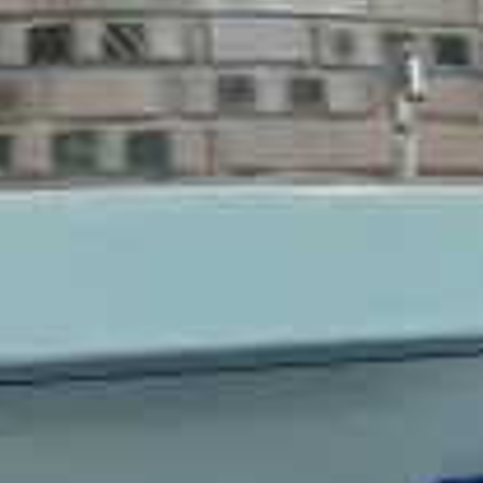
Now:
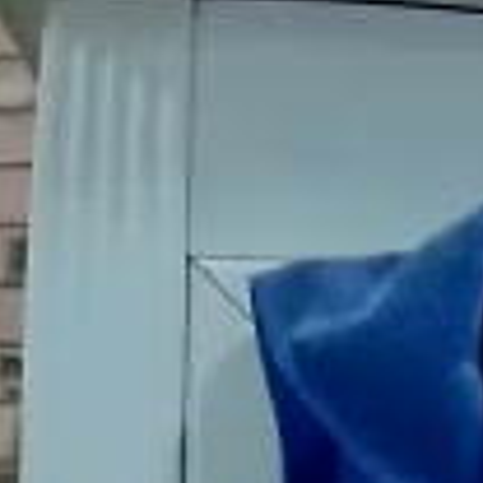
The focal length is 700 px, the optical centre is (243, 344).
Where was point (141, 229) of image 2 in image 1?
out of view
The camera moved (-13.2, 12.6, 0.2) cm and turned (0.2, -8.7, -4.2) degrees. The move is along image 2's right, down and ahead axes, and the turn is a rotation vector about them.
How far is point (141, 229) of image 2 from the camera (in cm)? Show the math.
Match in image 1: out of view, so can't triangulate
Depth by eye ≈ 21.5 cm
